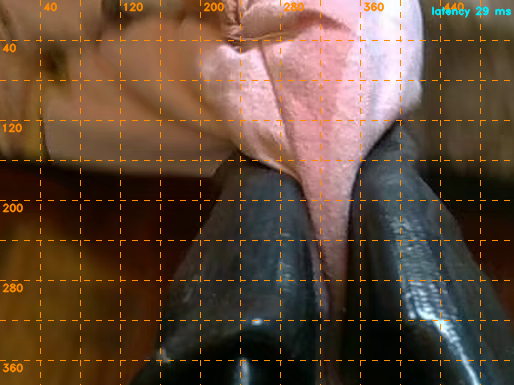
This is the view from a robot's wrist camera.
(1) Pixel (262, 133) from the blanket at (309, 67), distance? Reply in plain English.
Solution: The estimated distance from the blanket at (309, 67) to pixel (262, 133) is 0.5 inches.
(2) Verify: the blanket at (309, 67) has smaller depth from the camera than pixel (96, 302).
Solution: Yes.
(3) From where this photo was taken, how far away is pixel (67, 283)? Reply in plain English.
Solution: Looking through the camera, pixel (67, 283) is about 32.4 inches away.
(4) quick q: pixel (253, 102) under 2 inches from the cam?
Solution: No.
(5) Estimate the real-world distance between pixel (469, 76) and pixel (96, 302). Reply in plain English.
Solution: Between pixel (469, 76) and pixel (96, 302), the distance is 24.2 inches.
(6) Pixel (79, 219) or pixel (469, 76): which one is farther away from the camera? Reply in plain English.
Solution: Of pixel (79, 219) and pixel (469, 76), the camera is farther from pixel (79, 219).
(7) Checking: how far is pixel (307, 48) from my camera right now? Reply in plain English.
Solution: The distance between the lens and pixel (307, 48) is 3.1 inches.
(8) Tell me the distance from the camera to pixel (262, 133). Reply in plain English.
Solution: The image puts pixel (262, 133) at a depth of 2.8 inches.
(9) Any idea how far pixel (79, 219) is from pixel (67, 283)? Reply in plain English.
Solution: A straight line from pixel (79, 219) to pixel (67, 283) would be 3.9 inches long.
